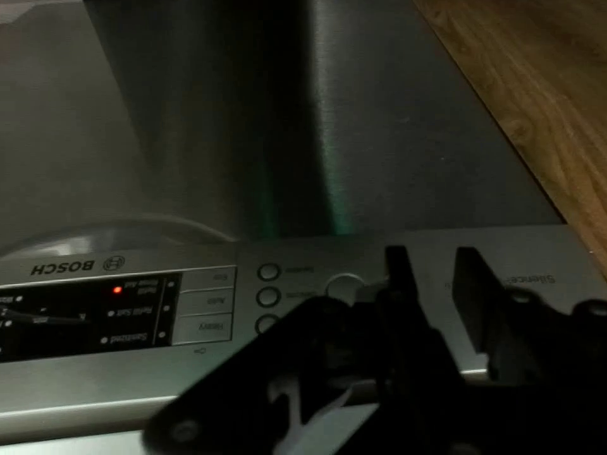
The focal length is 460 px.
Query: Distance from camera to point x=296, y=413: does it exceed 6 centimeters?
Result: yes
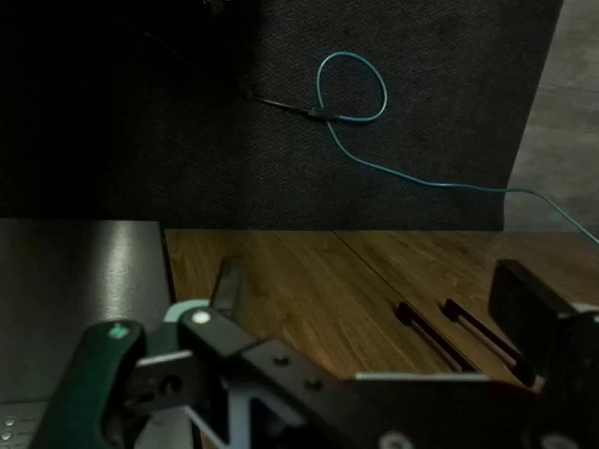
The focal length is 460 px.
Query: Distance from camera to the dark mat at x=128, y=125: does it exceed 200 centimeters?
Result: no
